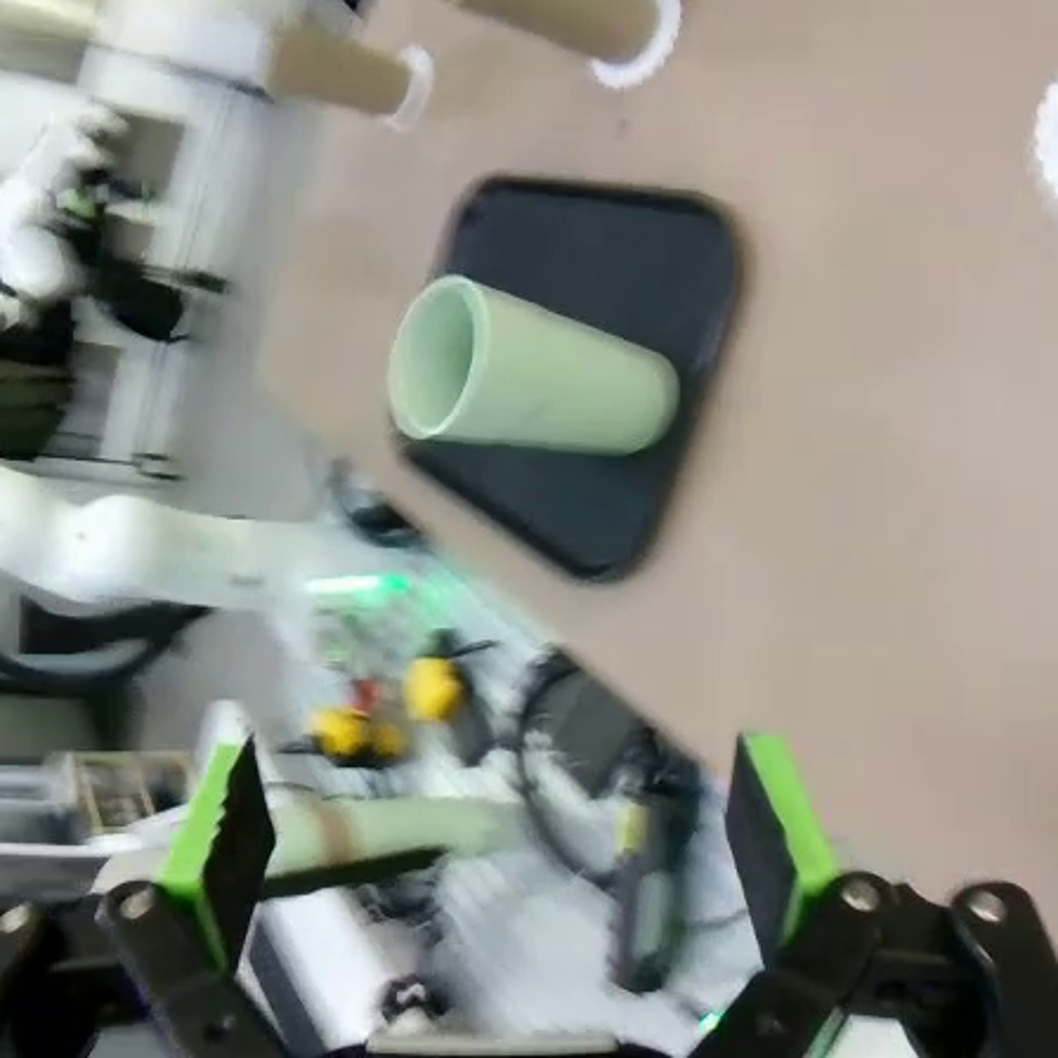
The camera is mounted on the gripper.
In the real world, how wide is the mint cup at (x=490, y=367)? No need to be exact. Tell me briefly. Roughly 77 mm.
Before I go further, how long is the mint cup at (x=490, y=367)? No need to be exact. Tell me briefly. Maybe 181 mm.
Say which is nearer to the lens: the white coaster at (x=617, y=76) or the mint cup at (x=490, y=367). Answer in a sentence. That would be the mint cup.
